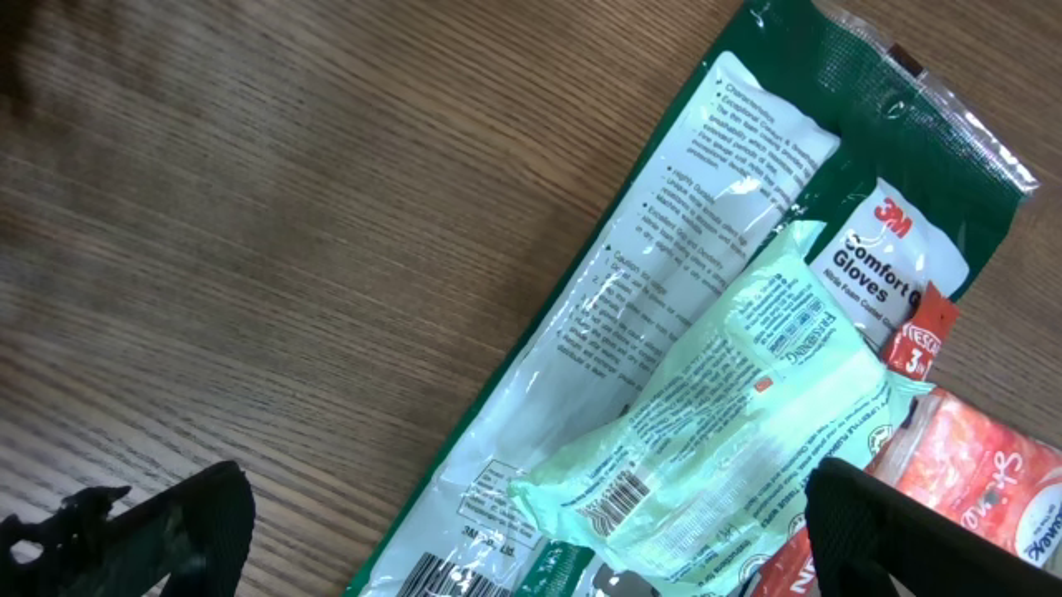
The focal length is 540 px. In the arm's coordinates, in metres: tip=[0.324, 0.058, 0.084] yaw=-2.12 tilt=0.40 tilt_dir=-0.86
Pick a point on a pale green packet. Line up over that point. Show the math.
Pale green packet: pixel (672, 490)
Going straight down, the gripper lands at: (494, 376)
Offset right in the picture ≈ 0.051 m
Offset up in the picture ≈ -0.028 m
Picture right, in the arm's axes = (cos(yaw), sin(yaw)) = (cos(-2.12), sin(-2.12)) = (-0.522, -0.853)
Picture up, in the arm's axes = (-sin(yaw), cos(yaw)) = (0.853, -0.522)
Move = offset right × picture right + offset up × picture up = 0.051 × (-0.522, -0.853) + (-0.028) × (0.853, -0.522) = (-0.051, -0.029) m
Goal = tip + move = (0.324, 0.058) + (-0.051, -0.029) = (0.273, 0.029) m
Length of the move = √((-0.051)² + (-0.029)²) = 0.059 m
Lined up to begin with (within 0.02 m)? 0.059 ≥ 0.02, so no
